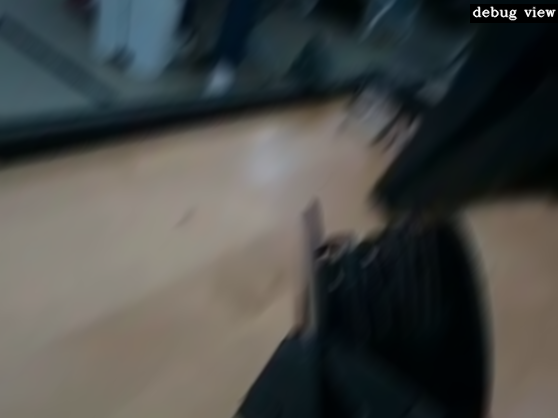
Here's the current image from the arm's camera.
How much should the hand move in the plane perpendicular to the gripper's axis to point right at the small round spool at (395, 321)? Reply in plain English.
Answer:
Shift 0.8 inches right and 0.0 inches up.
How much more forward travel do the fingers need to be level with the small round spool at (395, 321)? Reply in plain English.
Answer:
Something like 0.7 inches.
